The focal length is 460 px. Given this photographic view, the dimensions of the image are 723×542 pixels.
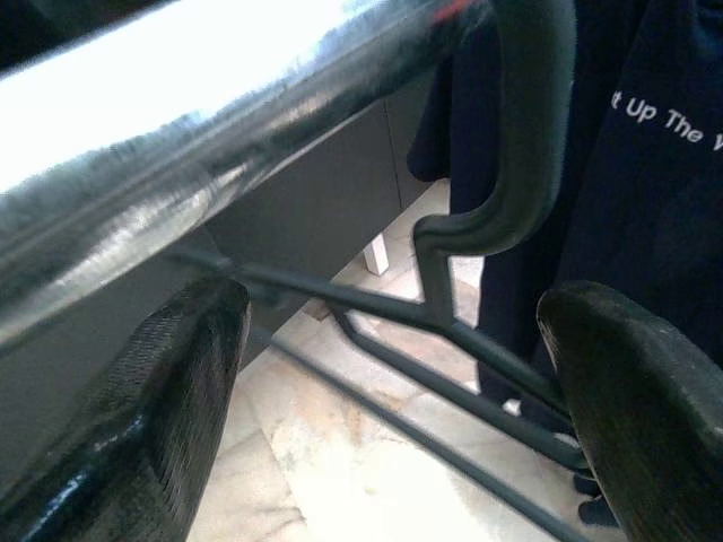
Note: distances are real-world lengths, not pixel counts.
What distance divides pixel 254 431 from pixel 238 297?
35.23 inches

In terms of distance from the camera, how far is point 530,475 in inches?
30.28

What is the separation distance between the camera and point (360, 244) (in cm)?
88.2

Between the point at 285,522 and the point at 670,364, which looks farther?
the point at 285,522

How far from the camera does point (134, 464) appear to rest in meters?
0.06

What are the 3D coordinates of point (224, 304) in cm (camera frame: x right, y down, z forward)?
(-2.6, 0.6, 8.4)

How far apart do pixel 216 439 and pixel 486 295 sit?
0.45 meters

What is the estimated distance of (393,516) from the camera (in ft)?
2.52

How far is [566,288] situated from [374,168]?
0.73m

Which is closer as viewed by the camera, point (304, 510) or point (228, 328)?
point (228, 328)

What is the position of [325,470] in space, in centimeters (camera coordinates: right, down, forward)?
(-7.5, 36.6, 83.6)

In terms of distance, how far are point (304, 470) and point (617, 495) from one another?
85.4 centimetres

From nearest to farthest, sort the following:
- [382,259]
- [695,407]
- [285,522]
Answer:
1. [695,407]
2. [285,522]
3. [382,259]

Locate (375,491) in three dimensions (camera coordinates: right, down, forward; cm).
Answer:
(1.5, 38.7, 79.8)

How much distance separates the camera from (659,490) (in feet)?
0.20

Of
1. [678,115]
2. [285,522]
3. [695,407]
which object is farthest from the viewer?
[285,522]

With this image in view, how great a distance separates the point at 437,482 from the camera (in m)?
0.79

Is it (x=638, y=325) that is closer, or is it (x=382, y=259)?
(x=638, y=325)

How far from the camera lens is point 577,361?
0.275ft

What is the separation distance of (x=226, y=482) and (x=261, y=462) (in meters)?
0.07

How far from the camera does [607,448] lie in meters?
0.07

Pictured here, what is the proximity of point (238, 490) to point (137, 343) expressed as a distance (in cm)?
88.3

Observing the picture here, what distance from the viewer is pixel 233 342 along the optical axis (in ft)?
0.28
